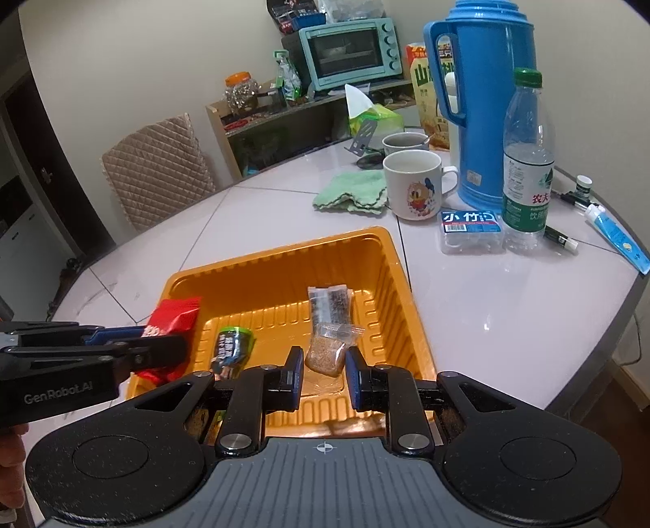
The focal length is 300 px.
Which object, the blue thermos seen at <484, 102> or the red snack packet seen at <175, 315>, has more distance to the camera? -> The blue thermos
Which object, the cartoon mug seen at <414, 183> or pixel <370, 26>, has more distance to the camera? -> Pixel <370, 26>
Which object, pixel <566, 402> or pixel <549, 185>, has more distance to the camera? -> Pixel <549, 185>
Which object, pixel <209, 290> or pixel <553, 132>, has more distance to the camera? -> Pixel <209, 290>
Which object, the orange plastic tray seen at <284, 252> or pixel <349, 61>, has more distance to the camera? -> Pixel <349, 61>
